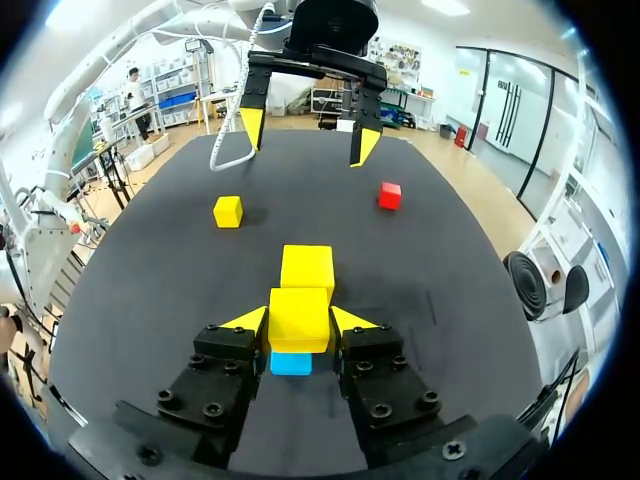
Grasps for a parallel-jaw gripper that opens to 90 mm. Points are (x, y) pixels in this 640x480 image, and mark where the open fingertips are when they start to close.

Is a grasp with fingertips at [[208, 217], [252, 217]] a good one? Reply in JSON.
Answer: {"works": true}

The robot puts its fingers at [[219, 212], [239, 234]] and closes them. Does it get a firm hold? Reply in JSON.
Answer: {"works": false, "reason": "blocked"}

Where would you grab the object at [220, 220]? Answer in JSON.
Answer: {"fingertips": [[209, 217], [251, 217]]}

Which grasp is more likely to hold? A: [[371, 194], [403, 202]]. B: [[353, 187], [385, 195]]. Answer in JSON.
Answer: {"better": "A", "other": "finger_hits_object"}

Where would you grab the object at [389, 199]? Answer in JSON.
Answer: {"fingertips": [[371, 196], [403, 203]]}

